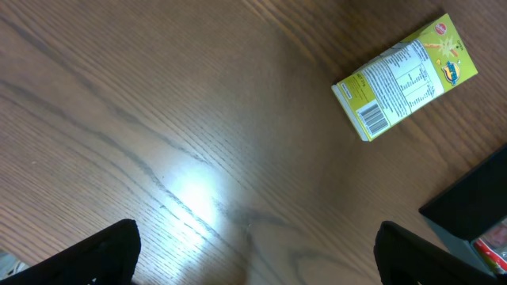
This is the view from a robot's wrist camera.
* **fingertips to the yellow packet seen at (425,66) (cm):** 29.7
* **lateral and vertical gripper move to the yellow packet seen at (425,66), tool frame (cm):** right by 19.2, up by 2.4
